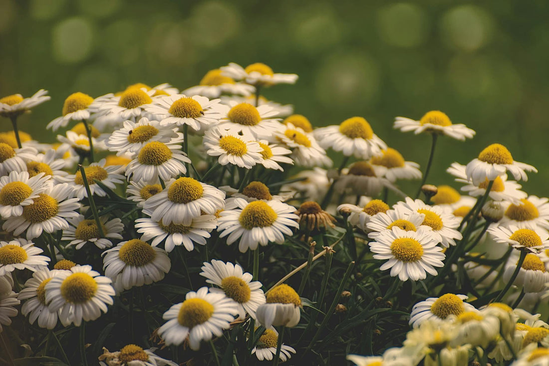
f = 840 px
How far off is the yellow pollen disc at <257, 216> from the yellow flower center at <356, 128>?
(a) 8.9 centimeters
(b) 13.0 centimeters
b
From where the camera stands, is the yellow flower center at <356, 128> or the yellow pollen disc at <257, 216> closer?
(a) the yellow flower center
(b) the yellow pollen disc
b
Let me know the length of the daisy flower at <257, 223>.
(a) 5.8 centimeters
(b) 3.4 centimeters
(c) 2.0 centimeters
b
